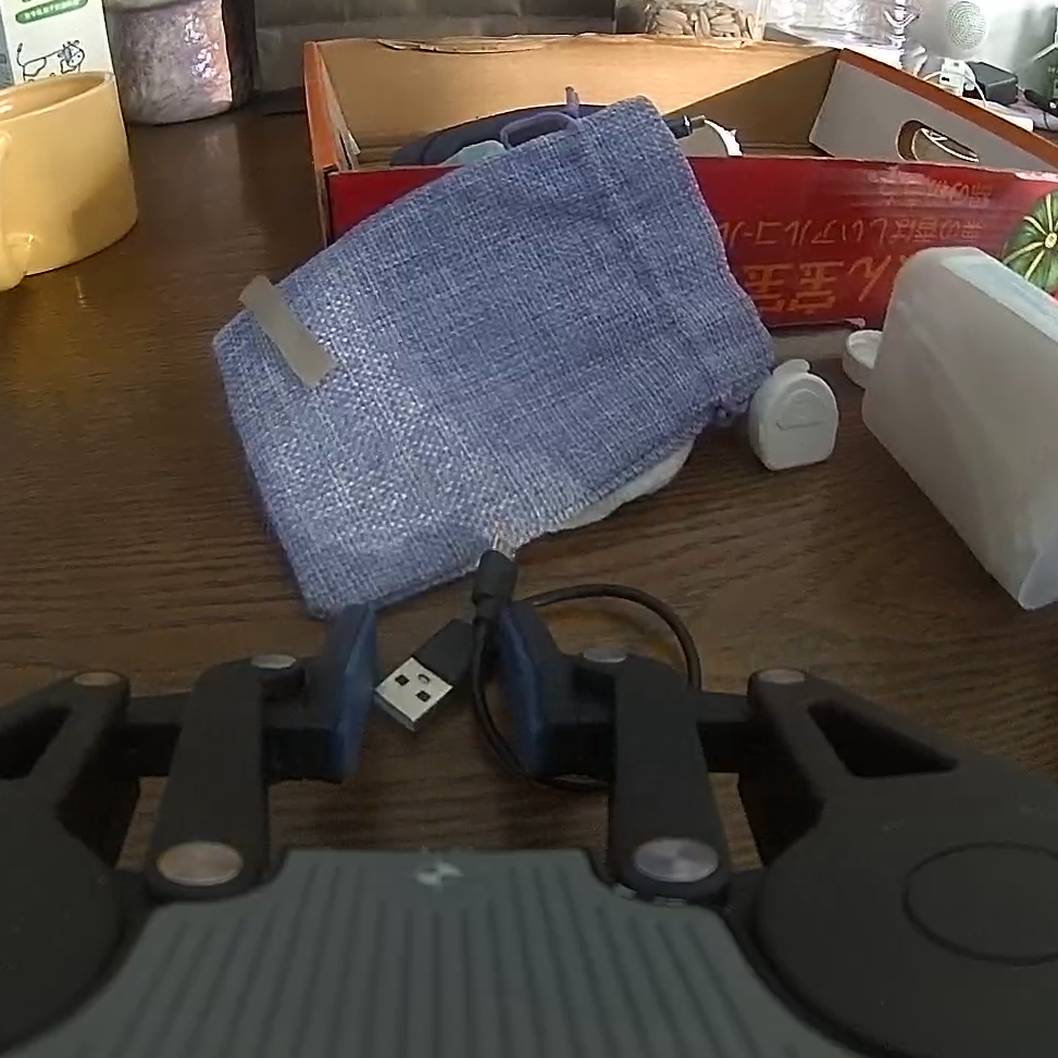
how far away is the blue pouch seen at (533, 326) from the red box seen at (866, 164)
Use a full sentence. The direct distance between the red box seen at (866, 164) and the blue pouch seen at (533, 326) works out to 13.0 centimetres.
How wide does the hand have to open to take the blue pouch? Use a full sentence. To fit around the blue pouch, the fingers should spread 9.5 centimetres.
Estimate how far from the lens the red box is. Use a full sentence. Looking through the camera, the red box is about 22.8 centimetres away.
